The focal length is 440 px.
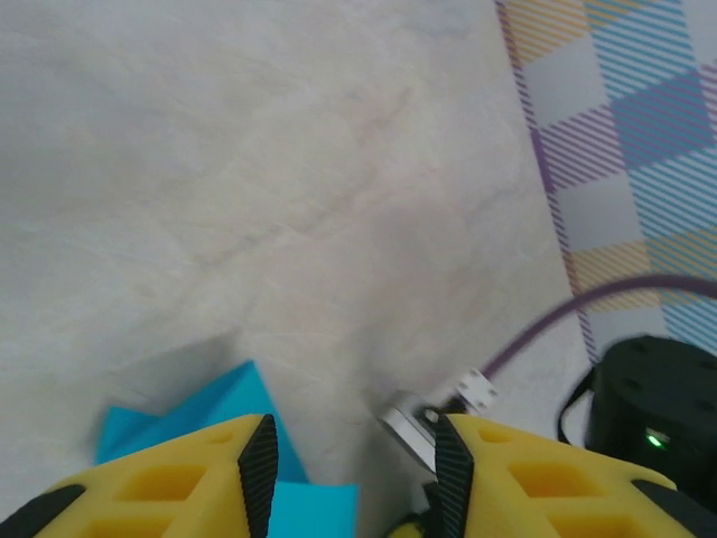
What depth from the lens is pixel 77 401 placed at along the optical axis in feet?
0.543

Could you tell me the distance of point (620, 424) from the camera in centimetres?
19.6

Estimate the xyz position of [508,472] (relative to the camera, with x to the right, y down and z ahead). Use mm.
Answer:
(24, 31, 67)

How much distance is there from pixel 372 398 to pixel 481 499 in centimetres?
21.6

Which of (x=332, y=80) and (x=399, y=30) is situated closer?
(x=332, y=80)

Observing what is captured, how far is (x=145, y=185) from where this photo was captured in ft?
0.645

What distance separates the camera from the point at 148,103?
0.668ft

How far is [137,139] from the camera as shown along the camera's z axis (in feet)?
0.648

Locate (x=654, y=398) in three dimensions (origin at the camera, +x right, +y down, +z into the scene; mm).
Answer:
(133, 56, 191)

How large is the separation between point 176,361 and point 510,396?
30.8cm

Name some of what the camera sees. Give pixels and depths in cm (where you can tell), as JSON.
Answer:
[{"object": "purple cable", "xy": [541, 323]}, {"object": "paper plane", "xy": [207, 413], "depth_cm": 17.3}]

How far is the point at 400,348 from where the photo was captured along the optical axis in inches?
11.86

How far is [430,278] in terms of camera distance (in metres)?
0.339

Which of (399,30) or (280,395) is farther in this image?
(399,30)

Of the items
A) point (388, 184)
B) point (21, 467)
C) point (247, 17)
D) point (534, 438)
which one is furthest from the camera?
point (388, 184)

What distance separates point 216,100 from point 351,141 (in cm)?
10.0

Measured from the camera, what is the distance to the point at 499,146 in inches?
18.41

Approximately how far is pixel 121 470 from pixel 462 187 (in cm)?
37.1
